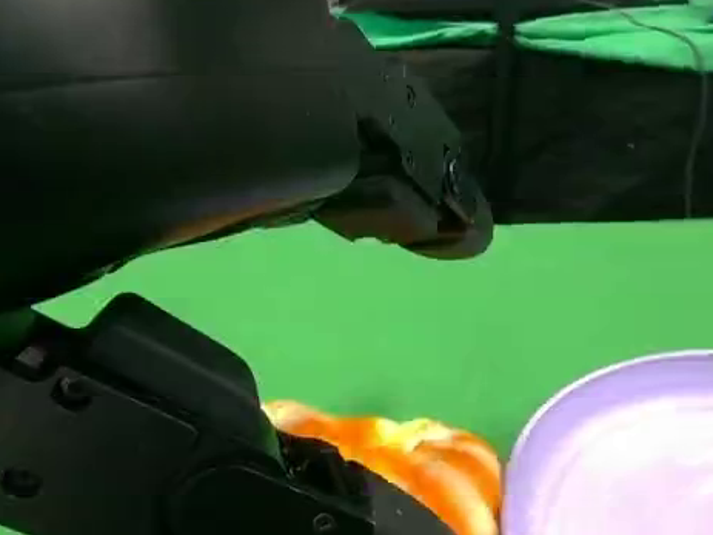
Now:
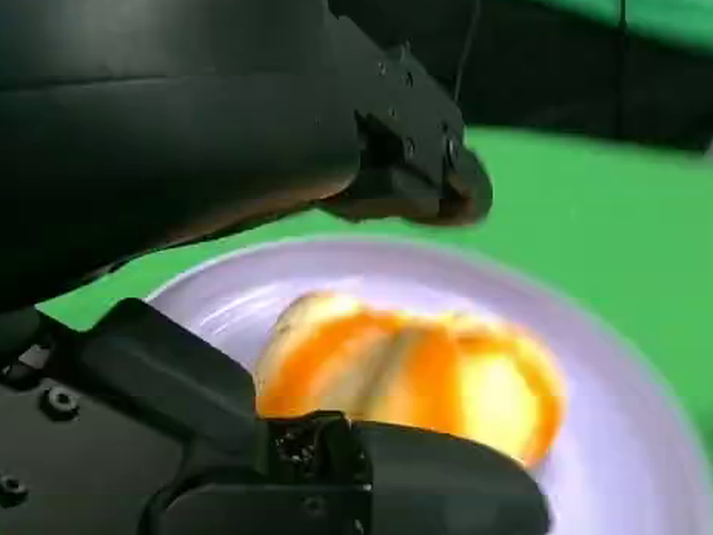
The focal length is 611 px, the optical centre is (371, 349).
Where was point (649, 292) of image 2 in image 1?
out of view
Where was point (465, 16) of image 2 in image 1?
[695, 108]
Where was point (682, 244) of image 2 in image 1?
out of view
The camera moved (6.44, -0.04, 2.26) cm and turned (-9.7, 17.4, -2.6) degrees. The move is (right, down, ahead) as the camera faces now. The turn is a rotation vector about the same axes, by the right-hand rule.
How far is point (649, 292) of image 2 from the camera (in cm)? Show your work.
Same point in image 1: out of view, so can't triangulate
Depth by eye ≈ 32.3 cm
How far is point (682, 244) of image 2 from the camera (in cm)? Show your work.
Same point in image 1: out of view, so can't triangulate
Depth by eye ≈ 37.6 cm
